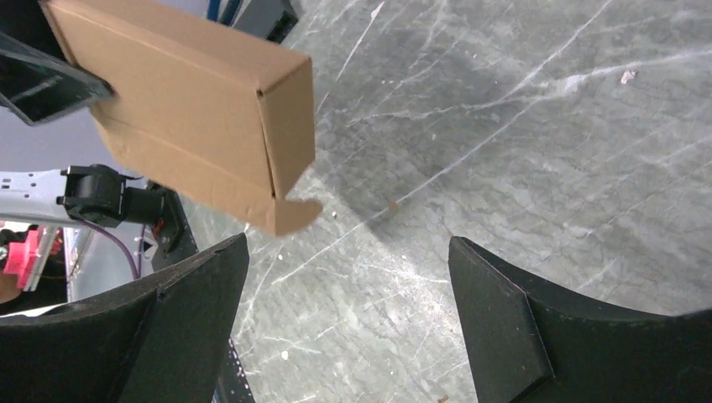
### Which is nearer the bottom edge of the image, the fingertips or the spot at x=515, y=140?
the fingertips

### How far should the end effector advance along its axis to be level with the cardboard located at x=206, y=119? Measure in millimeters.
119

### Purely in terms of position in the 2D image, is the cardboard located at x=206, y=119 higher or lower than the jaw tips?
higher

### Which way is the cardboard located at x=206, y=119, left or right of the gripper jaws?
left

